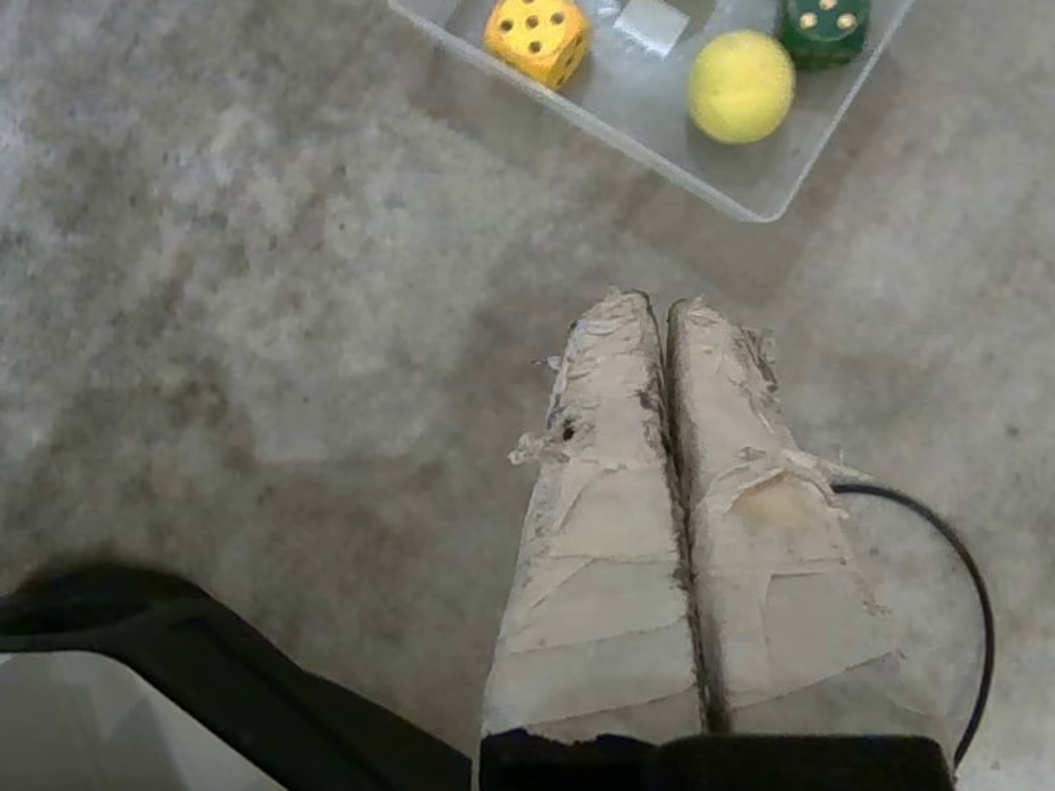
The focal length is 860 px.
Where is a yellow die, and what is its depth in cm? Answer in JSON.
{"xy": [537, 23], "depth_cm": 51.6}
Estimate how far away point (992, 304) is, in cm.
55.3
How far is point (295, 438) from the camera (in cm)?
58.3
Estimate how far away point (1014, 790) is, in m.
0.563
